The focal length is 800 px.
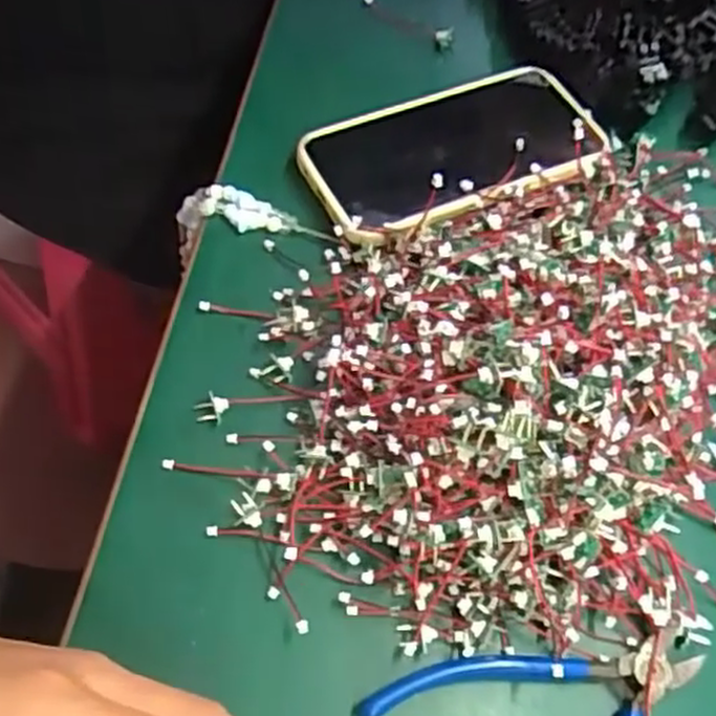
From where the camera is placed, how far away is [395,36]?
0.563 meters

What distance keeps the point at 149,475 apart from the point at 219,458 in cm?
3.4

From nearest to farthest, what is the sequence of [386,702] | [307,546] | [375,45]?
[386,702]
[307,546]
[375,45]

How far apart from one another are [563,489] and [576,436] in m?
0.025

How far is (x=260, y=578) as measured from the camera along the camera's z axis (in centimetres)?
34.3

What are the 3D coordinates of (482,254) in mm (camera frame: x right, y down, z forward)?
(61, -51, 425)

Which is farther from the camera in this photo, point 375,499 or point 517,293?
point 517,293

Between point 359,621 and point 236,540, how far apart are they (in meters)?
0.065

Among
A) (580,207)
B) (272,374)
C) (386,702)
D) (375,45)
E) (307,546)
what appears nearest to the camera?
(386,702)

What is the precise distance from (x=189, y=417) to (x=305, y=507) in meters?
0.074

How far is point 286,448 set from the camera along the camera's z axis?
37.1cm

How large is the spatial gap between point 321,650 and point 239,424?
0.114 meters

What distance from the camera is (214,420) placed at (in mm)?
379

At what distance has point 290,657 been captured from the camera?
332 millimetres

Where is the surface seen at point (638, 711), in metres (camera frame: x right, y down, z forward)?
(0.117, 0.148, 0.336)

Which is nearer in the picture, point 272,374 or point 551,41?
point 272,374

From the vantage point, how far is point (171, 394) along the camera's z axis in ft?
1.259

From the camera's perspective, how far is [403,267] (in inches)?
16.64

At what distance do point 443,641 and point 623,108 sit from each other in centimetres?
33.8

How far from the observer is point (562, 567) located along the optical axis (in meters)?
0.351

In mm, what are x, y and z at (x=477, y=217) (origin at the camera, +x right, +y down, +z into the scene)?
(60, -72, 441)

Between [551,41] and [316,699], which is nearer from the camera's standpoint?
[316,699]

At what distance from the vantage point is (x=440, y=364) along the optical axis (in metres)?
0.364
